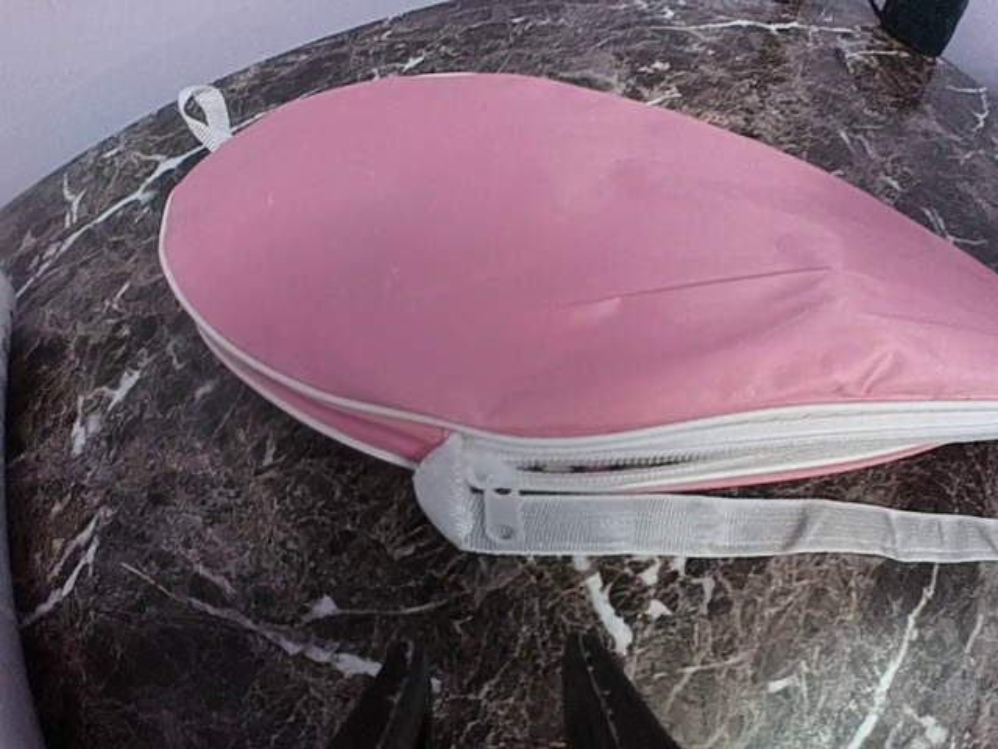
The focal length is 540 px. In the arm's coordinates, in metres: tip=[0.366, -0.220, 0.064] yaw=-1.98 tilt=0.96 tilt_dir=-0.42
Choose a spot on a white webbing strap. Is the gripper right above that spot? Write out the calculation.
White webbing strap: at (580, 523)
Going straight down, the gripper lands at: (495, 663)
Error right in the picture ~ 0.026 m
Error up in the picture ~ 0.041 m
Picture right, in the arm's axes = (cos(yaw), sin(yaw)) = (cos(-1.98), sin(-1.98)) = (-0.398, -0.917)
Picture up, in the arm's axes = (-sin(yaw), cos(yaw)) = (0.917, -0.398)
Move = error right * picture right + error up * picture up = 0.026 * (-0.398, -0.917) + 0.041 * (0.917, -0.398) = (0.027, -0.040) m
Goal = tip + move = (0.366, -0.220) + (0.027, -0.040) = (0.393, -0.260) m
Length of the move = sqrt(0.027**2 + (-0.040)**2) = 0.048 m
Lined up (within 0.02 m)? 0.048 >= 0.02, so no
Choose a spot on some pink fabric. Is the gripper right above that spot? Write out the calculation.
Pink fabric: at (496, 253)
Going straight down, the gripper lands at: (495, 663)
Error right in the picture ~ 0.002 m
Error up in the picture ~ 0.111 m
Picture right, in the arm's axes = (cos(yaw), sin(yaw)) = (cos(-1.98), sin(-1.98)) = (-0.398, -0.917)
Picture up, in the arm's axes = (-sin(yaw), cos(yaw)) = (0.917, -0.398)
Move = error right * picture right + error up * picture up = 0.002 * (-0.398, -0.917) + 0.111 * (0.917, -0.398) = (0.101, -0.046) m
Goal = tip + move = (0.366, -0.220) + (0.101, -0.046) = (0.467, -0.266) m
Length of the move = sqrt(0.101**2 + (-0.046)**2) = 0.111 m
Lined up (within 0.02 m)? 0.111 >= 0.02, so no
